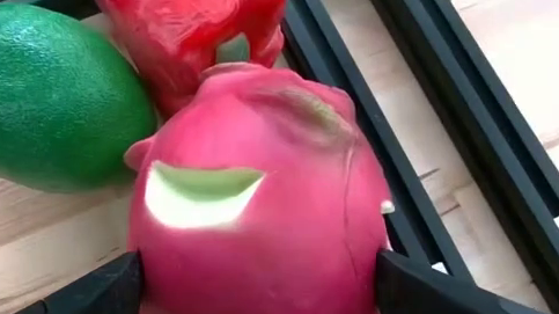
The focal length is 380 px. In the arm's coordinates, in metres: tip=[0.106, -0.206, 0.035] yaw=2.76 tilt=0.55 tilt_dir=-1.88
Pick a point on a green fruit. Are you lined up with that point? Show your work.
Green fruit: pixel (34, 97)
Where the gripper would land: (262, 264)
Gap right in the picture ≈ -0.074 m
Gap up in the picture ≈ 0.055 m
Picture right, in the arm's axes = (cos(yaw), sin(yaw)) = (cos(2.76), sin(2.76)) = (-0.928, 0.372)
Picture up, in the arm's axes = (-sin(yaw), cos(yaw)) = (-0.372, -0.928)
Move = gap right · picture right + gap up · picture up = -0.074 · (-0.928, 0.372) + 0.055 · (-0.372, -0.928) = (0.048, -0.079) m
Goal = tip + move = (0.106, -0.206) + (0.048, -0.079) = (0.154, -0.285) m
Length of the move = √(0.048² + (-0.079)²) = 0.092 m
Lined up (within 0.02 m)? 0.092 ≥ 0.02, so no
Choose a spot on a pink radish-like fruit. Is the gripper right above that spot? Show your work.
Pink radish-like fruit: pixel (259, 225)
Where the gripper would land: (262, 264)
Gap right in the picture ≈ -0.001 m
Gap up in the picture ≈ 0.009 m
Picture right, in the arm's axes = (cos(yaw), sin(yaw)) = (cos(2.76), sin(2.76)) = (-0.928, 0.372)
Picture up, in the arm's axes = (-sin(yaw), cos(yaw)) = (-0.372, -0.928)
Move = gap right · picture right + gap up · picture up = -0.001 · (-0.928, 0.372) + 0.009 · (-0.372, -0.928) = (-0.002, -0.009) m
Goal = tip + move = (0.106, -0.206) + (-0.002, -0.009) = (0.104, -0.215) m
Length of the move = √((-0.002)² + (-0.009)²) = 0.009 m
Lined up (within 0.02 m)? 0.009 < 0.02, so yes
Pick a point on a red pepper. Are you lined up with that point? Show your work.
Red pepper: pixel (196, 34)
Where the gripper would land: (262, 264)
Gap right in the picture ≈ -0.021 m
Gap up in the picture ≈ 0.076 m
Picture right, in the arm's axes = (cos(yaw), sin(yaw)) = (cos(2.76), sin(2.76)) = (-0.928, 0.372)
Picture up, in the arm's axes = (-sin(yaw), cos(yaw)) = (-0.372, -0.928)
Move = gap right · picture right + gap up · picture up = -0.021 · (-0.928, 0.372) + 0.076 · (-0.372, -0.928) = (-0.009, -0.078) m
Goal = tip + move = (0.106, -0.206) + (-0.009, -0.078) = (0.097, -0.284) m
Length of the move = √((-0.009)² + (-0.078)²) = 0.079 m
Lined up (within 0.02 m)? 0.079 ≥ 0.02, so no
